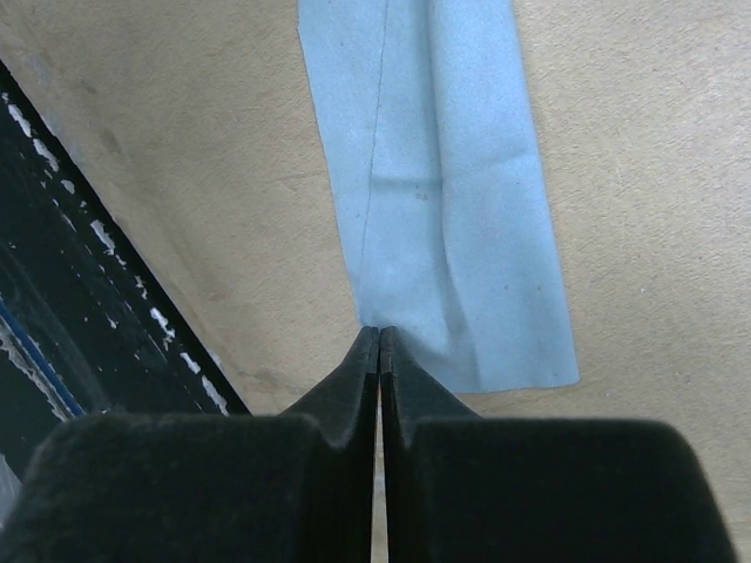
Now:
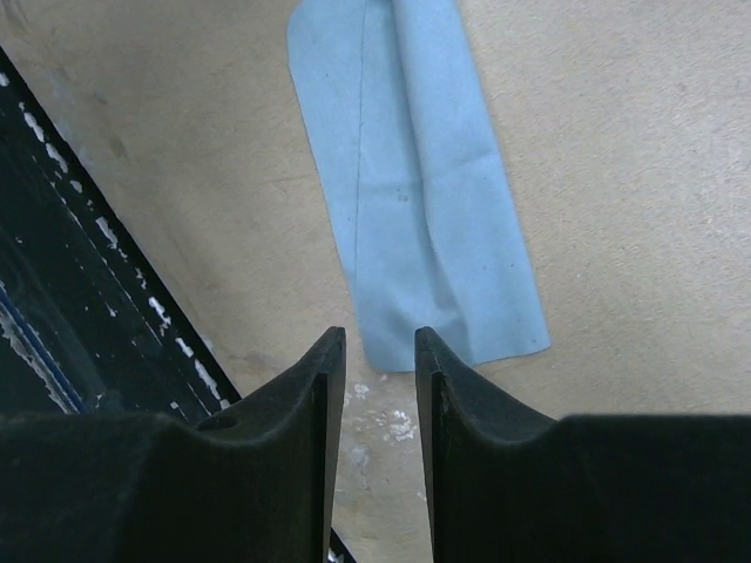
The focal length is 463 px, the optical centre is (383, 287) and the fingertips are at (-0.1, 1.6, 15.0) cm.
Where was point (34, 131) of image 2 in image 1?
[20, 125]
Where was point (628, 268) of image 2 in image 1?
[705, 281]
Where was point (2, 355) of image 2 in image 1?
[2, 369]
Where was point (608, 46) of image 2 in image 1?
[692, 5]
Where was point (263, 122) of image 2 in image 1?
[269, 110]
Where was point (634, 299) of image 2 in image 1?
[711, 319]
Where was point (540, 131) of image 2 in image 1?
[600, 116]
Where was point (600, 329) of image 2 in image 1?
[666, 352]
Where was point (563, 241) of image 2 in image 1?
[625, 249]
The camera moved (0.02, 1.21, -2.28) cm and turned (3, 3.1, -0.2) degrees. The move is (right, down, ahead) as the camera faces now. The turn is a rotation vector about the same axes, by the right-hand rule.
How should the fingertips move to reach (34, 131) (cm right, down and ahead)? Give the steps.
In image 1: (20, 125)
Lens distortion: small
Without the rotation = (20, 125) rotated by (-3, -3.1, 0.2) degrees = (-15, 144)
Parallax in x = -15 - 34 = -49 px
Pixels from centre = -15 - 383 = -398 px
Depth = (focal length * move right - pixels from centre * move ahead) / parallax = (463 * 0.02 - (-398) * (-2.28)) / (-49) = (9.26 - 907.44) / (-49) = -898.18 / (-49) = 18.3 cm
Right of the camera ≈ -14.0 cm
Down from the camera ≈ -6.3 cm
From the fingertips = (right, down, depth) - fingertips = (-14.0, -6.3, 18.3) - (-0.1, 1.6, 15.0) = (-13.9, -7.9, 3.3) cm
Would closing now pinch that exact spot? no
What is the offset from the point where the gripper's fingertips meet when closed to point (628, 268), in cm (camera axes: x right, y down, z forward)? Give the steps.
In image 1: (705, 281)
Lens distortion: small
Without the rotation = (705, 281) rotated by (-3, -3.1, 0.2) degrees = (669, 306)
Parallax in x = 669 - 628 = 41 px
Pixels from centre = 669 - 383 = 286 px
Depth = (focal length * move right - pixels from centre * move ahead) / parallax = (463 * 0.02 - 286 * (-2.28)) / 41 = (9.26 - (-652.08)) / 41 = 661.34 / 41 = 16.1 cm
Right of the camera = (x - centre x) * depth / focal length = (628 - 383) * 16.1 / 463 = 8.5 cm
Down from the camera = (y - centre y) * depth / focal length = (268 - 287) * 16.1 / 463 = -0.7 cm
From the fingertips = (right, down, depth) - fingertips = (8.5, -0.7, 16.1) - (-0.1, 1.6, 15.0) = (8.6, -2.3, 1.1) cm
Would closing now pinch that exact spot? no
